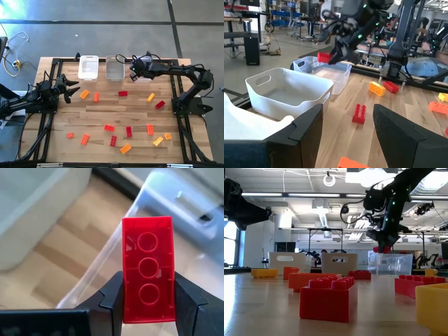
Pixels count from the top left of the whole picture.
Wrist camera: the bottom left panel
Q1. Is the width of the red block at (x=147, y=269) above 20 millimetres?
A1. yes

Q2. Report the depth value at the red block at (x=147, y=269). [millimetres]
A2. 93 millimetres

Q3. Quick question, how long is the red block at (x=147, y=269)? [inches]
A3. 2.5 inches

